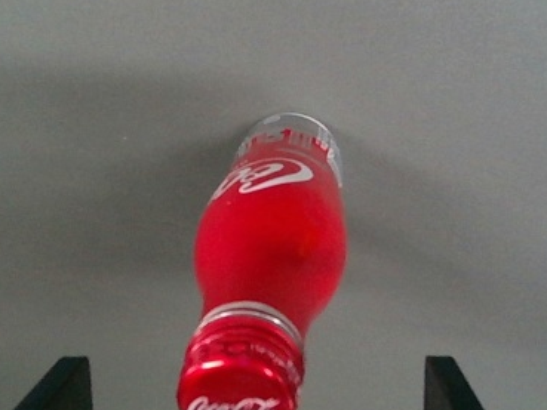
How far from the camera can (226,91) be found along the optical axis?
27.9 cm

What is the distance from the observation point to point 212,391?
11.6 centimetres

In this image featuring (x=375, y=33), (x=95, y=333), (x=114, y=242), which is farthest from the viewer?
(x=95, y=333)

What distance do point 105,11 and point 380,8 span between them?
13.0cm

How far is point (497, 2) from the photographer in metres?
0.256

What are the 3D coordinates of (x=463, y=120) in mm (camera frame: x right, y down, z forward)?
(93, -42, 277)

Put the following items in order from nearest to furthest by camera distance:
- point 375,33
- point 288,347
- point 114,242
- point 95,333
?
point 288,347 → point 375,33 → point 114,242 → point 95,333

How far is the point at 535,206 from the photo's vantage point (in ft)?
0.951

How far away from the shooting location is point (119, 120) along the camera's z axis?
288 mm

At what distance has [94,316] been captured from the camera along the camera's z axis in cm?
33.0

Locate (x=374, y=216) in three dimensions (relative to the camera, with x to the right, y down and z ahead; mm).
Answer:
(53, 6, 298)

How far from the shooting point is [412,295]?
0.313 metres

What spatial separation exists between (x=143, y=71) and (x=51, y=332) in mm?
163

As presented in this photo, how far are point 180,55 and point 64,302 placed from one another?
6.17 inches

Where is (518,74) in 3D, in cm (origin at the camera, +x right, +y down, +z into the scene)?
(11.7, -6.3, 26.7)

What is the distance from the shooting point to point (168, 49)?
27.4 centimetres

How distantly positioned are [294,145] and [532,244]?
0.499ft

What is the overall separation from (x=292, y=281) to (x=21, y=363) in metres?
0.262

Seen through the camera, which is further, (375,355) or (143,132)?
(375,355)

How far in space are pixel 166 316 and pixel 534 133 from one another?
218 millimetres

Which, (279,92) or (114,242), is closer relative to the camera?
(279,92)

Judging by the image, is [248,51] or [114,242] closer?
[248,51]

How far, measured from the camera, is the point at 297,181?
0.599 ft
